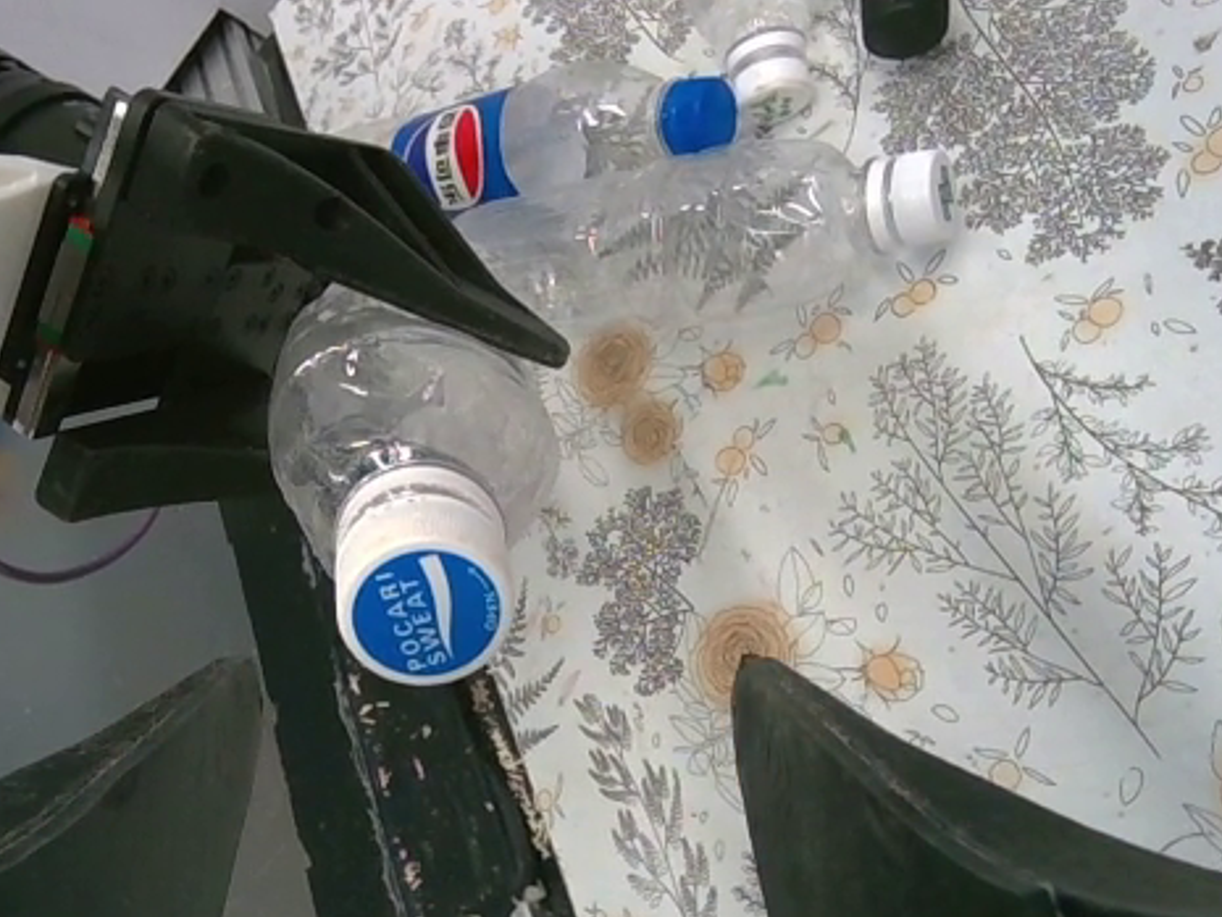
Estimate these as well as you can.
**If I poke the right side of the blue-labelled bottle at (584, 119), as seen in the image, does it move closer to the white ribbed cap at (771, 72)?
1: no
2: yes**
1

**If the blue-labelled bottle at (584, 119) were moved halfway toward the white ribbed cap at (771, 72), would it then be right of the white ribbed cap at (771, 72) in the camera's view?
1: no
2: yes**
1

